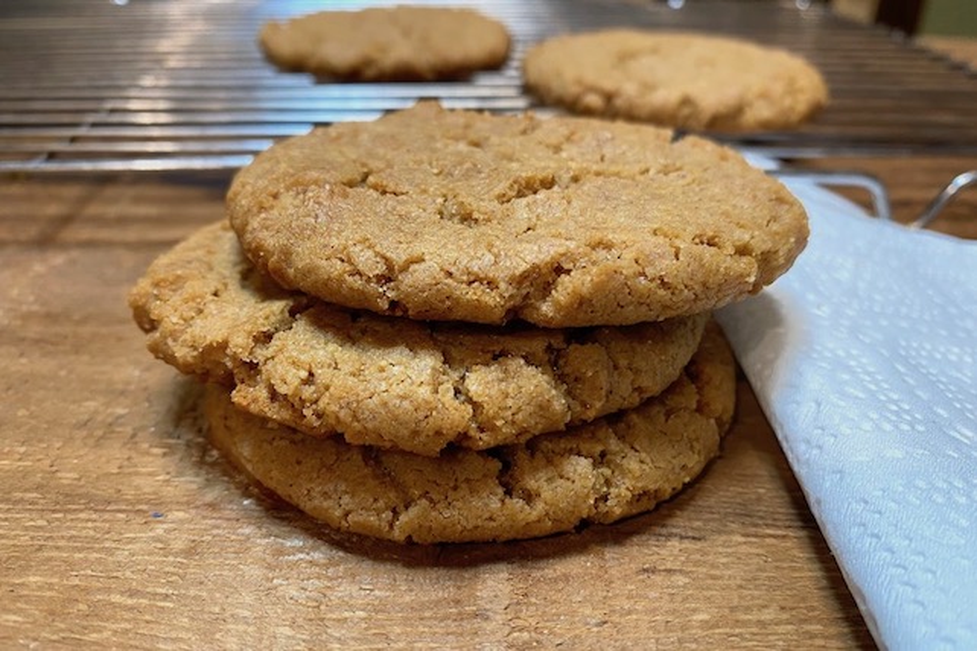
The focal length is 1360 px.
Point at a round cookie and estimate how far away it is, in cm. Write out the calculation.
Pixel: (515, 218)
Opposite edges: (227, 209), (807, 231)
Size in the image = √((807 − 227)² + (231 − 209)²) = 580 px
True size ≈ 9.1 cm
Distance from the camera = focal length × true size ÷ size in the image = 1360 × 9.1 ÷ 580 = 21.3 cm
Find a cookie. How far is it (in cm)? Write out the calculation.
Pixel: (390, 356)
Opposite edges: (139, 320), (664, 388)
Size in the image = √((664 − 139)² + (388 − 320)²) = 529 px
True size ≈ 8.1 cm
Distance from the camera = focal length × true size ÷ size in the image = 1360 × 8.1 ÷ 529 = 20.8 cm
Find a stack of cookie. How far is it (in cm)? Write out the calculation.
Pixel: (474, 318)
Opposite edges: (154, 350), (793, 259)
Size in the image = √((793 − 154)² + (350 − 259)²) = 645 px
True size ≈ 10.1 cm
Distance from the camera = focal length × true size ÷ size in the image = 1360 × 10.1 ÷ 645 = 21.3 cm
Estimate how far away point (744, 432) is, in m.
0.237
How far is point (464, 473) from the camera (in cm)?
20.9
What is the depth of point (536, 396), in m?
0.203
